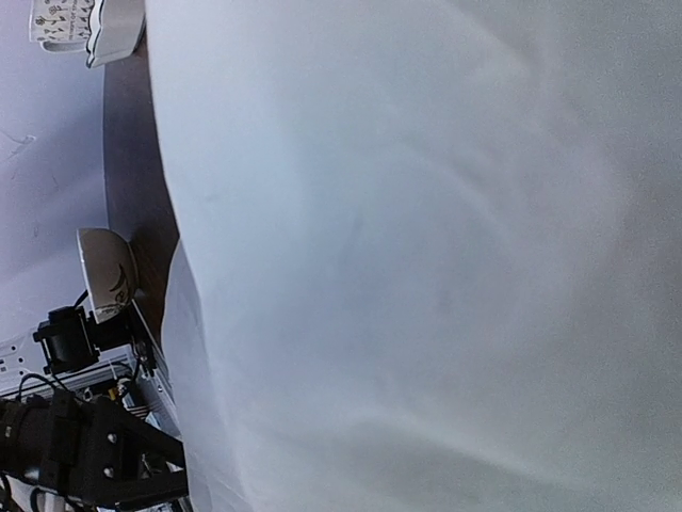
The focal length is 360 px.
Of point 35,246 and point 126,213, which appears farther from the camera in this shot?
point 35,246

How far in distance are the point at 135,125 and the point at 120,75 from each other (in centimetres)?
11.8

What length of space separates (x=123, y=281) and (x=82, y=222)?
330 mm

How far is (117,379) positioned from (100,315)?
0.466 meters

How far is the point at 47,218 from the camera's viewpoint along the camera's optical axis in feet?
1.636

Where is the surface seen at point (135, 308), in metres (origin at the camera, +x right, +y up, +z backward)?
(-0.285, -0.074, -0.429)

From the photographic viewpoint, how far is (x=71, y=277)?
0.568 metres

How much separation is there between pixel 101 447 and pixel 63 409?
3.2 cm

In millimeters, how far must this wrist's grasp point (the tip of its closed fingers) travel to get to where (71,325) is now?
473

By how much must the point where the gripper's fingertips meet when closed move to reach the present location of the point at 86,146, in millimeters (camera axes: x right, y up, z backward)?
(-456, 242, -409)

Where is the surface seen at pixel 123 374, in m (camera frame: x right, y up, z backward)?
(-0.507, -0.275, -0.683)

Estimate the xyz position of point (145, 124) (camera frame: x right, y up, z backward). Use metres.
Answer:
(-0.174, 0.112, -0.266)

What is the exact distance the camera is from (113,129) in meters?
0.395

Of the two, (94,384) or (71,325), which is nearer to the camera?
(71,325)

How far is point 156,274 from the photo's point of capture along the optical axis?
0.313 meters

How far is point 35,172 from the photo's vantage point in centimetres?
45.5

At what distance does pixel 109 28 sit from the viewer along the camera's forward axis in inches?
8.39

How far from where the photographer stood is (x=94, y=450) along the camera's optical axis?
0.477 ft

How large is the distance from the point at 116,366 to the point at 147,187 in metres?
0.606

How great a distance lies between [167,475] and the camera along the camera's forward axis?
0.163m

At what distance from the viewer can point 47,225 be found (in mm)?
503

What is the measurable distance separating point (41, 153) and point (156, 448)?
0.572 m

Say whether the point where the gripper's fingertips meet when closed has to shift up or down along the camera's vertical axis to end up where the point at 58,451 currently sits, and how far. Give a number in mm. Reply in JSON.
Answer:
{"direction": "down", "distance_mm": 53}

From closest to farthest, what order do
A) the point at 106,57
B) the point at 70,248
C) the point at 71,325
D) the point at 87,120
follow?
the point at 106,57
the point at 71,325
the point at 87,120
the point at 70,248

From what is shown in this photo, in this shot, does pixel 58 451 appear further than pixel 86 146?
No

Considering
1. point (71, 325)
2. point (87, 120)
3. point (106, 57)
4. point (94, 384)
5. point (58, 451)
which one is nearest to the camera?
point (58, 451)
